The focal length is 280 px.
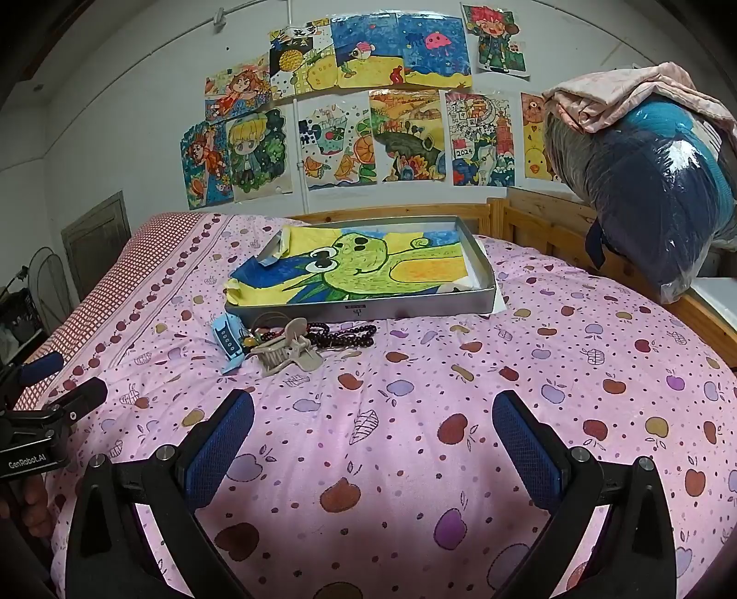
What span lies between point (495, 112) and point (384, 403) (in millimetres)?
1133

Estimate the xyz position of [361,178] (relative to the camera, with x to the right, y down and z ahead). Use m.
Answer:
(-0.032, -0.485, 0.958)

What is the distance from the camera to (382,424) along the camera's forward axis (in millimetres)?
149

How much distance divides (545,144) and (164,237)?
3.025 feet

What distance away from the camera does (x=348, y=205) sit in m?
1.005

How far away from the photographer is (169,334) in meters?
0.301

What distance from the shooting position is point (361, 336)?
29.2cm

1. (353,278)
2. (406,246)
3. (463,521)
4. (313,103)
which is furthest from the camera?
(313,103)

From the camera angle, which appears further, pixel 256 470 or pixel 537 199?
pixel 537 199

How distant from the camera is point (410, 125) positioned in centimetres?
85.7

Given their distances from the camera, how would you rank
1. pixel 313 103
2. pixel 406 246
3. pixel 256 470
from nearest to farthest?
pixel 256 470, pixel 406 246, pixel 313 103

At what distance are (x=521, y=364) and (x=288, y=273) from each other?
0.381m

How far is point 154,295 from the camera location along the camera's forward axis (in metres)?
0.349

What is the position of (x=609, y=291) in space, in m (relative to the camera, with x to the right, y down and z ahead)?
(0.295, -0.024, 0.256)

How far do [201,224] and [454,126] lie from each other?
2.955 feet

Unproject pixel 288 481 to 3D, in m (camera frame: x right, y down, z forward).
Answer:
(-0.040, 0.084, 0.117)

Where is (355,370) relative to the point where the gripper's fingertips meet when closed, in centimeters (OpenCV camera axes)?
(-1.2, 0.8, 7.8)

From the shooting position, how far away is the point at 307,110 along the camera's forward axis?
83.4 cm

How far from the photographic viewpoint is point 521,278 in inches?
14.57

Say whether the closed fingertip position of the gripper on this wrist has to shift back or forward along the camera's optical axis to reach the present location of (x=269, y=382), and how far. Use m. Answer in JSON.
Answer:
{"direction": "forward", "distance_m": 0.070}

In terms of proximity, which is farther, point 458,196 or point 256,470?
point 458,196

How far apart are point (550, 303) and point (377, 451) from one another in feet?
0.846

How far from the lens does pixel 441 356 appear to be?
0.216 metres

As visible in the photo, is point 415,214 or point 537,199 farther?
point 415,214

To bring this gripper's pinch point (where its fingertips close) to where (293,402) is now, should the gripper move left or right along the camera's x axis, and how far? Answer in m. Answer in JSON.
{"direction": "left", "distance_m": 0.049}

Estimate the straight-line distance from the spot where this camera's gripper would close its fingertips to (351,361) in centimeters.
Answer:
9.5

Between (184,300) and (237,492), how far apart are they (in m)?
0.352
